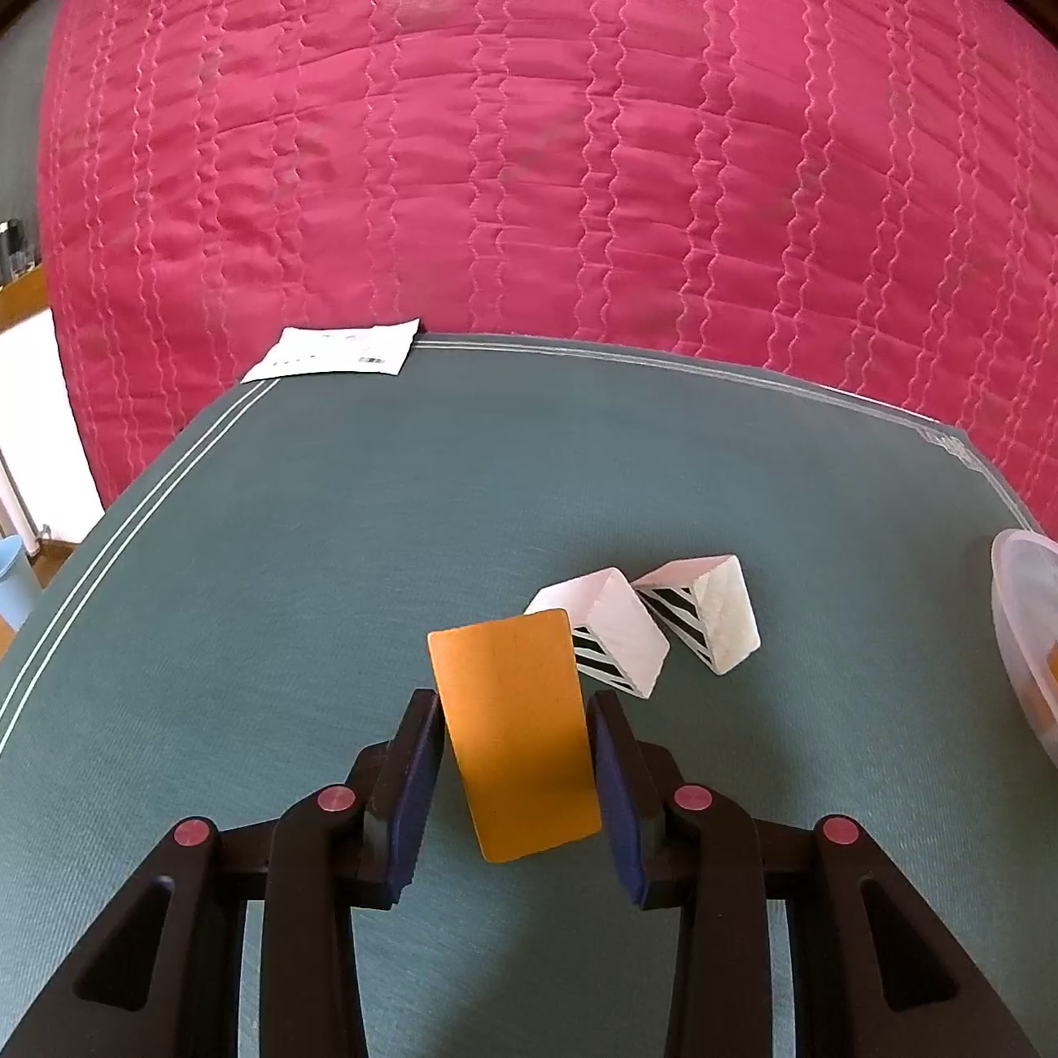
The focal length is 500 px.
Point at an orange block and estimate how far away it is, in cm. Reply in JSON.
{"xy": [509, 681], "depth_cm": 10.0}
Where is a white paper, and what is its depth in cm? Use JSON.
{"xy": [378, 351], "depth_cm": 39.0}
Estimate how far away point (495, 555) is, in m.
0.229
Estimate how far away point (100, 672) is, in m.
0.164
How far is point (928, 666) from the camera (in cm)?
18.6
